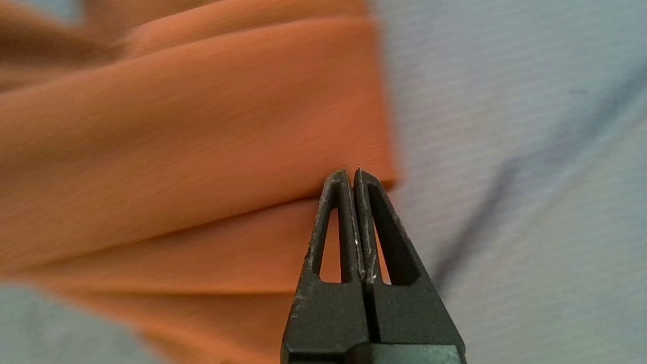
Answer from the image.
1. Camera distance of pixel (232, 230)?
Maybe 7.0 in.
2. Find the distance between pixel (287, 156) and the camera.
About 6.8 in from the camera.
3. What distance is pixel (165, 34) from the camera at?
The camera is 6.8 in from pixel (165, 34).
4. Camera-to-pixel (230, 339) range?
It's roughly 6.7 in from the lens.
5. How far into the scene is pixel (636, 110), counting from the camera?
The camera is 7.6 in from pixel (636, 110).
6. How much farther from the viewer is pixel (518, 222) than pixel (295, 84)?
Roughly 1.2 in.
